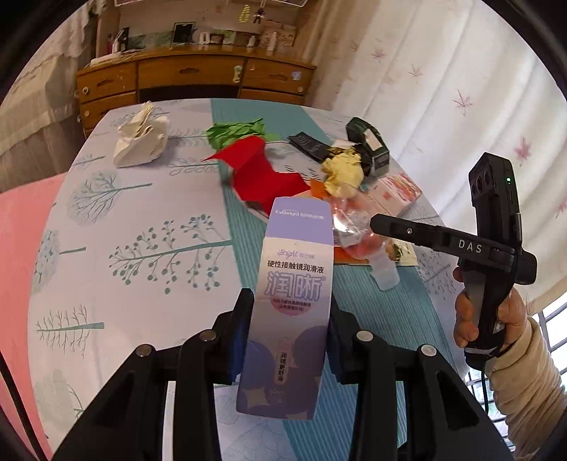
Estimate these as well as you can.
### Tell me the distance from the viewpoint to the bottle.
About 22.3 cm from the camera.

### Can you estimate how wide the tall purple carton actually is?
About 3.3 cm.

### How far into the scene is the tall purple carton, counting from the camera?
9.0 cm from the camera.

### How far would I have to move to get from the table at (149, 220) to the tall purple carton at (291, 308) in a straight line?
Roughly 18.4 cm.

